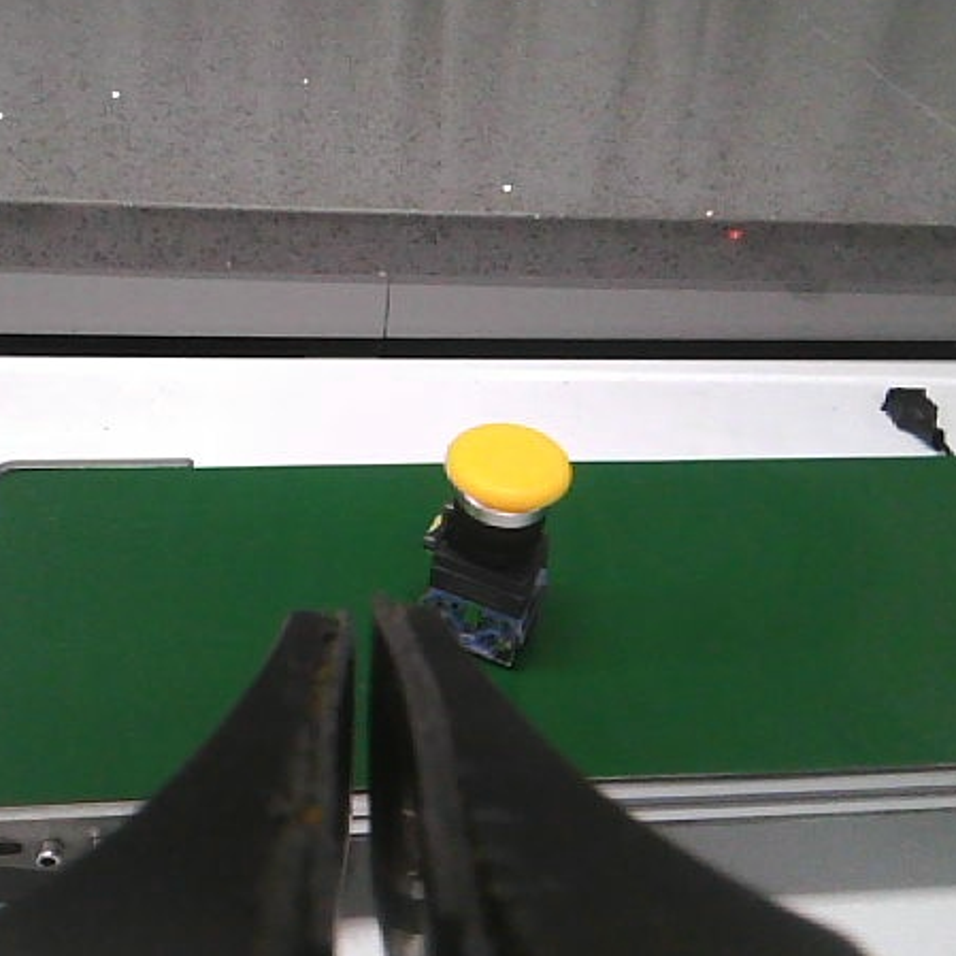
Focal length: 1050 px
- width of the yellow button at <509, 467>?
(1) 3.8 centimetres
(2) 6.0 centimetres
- 1
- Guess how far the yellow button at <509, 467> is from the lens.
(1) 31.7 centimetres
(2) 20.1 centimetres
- 1
